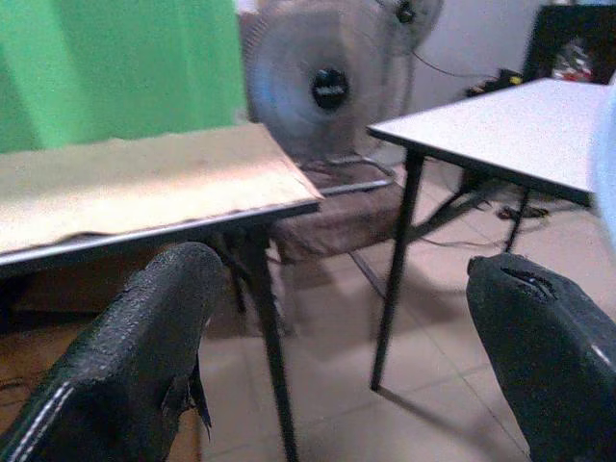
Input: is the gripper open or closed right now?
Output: The gripper is open.
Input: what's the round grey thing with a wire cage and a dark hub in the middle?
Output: It's an electric fan.
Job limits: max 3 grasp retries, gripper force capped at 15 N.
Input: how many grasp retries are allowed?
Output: Up to 3 grasp retries are allowed.
Input: If you measured from the camera, would the spot at pixel (388, 131) or the spot at pixel (507, 306) be closer? Tell me briefly.
Output: The spot at pixel (507, 306) is closer to the camera.
Input: Need to know if the spot at pixel (107, 311) is further from the camera than the standing electric fan at (328, 88).
Output: No
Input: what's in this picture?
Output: A wrist camera view of a room with two tables on dark legs, a bright green panel, electric fans in the background and a light tiled floor, with black gripper fingers in the foreground.
Input: Let me know the depth of the spot at pixel (492, 352). Tell me briefly.
Output: Somewhere near 8.6 centimetres.
